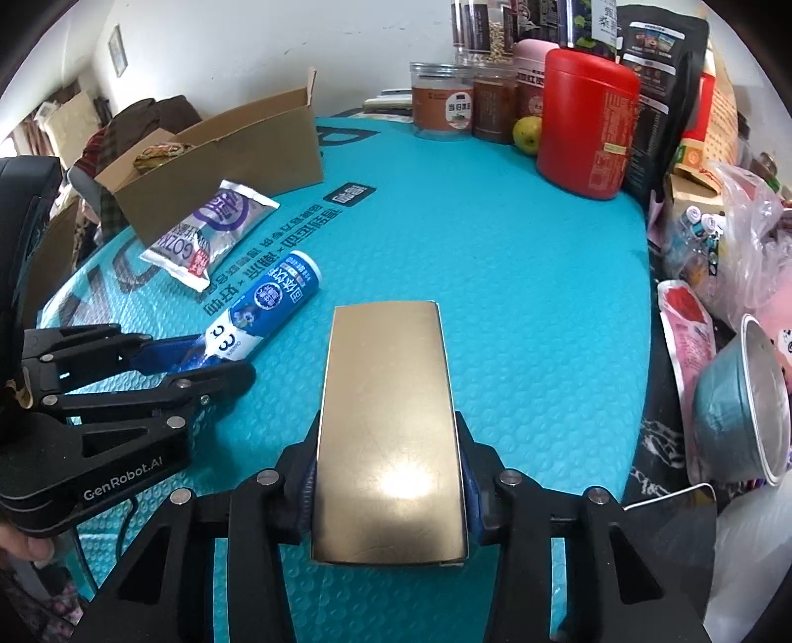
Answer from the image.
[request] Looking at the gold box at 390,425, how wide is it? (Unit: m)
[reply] 0.04 metres
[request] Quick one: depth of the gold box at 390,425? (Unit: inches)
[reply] 4 inches
